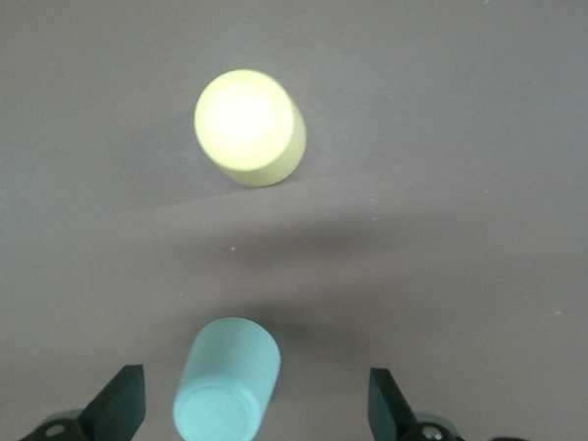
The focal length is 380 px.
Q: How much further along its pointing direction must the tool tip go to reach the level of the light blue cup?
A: Roughly 94 mm.
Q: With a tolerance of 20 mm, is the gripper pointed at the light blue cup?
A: No.
